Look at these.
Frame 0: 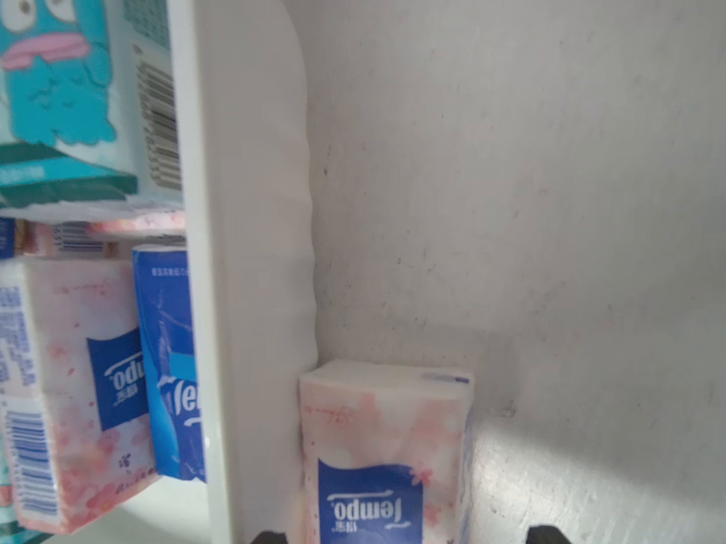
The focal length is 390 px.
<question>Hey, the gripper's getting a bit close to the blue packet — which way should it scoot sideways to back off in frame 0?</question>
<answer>right</answer>
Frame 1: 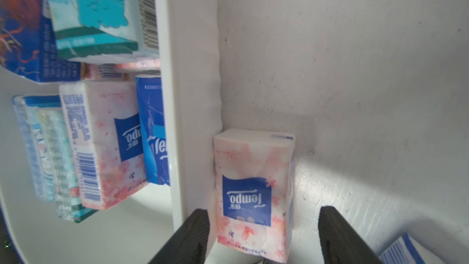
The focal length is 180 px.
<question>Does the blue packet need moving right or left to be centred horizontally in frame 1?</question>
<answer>right</answer>
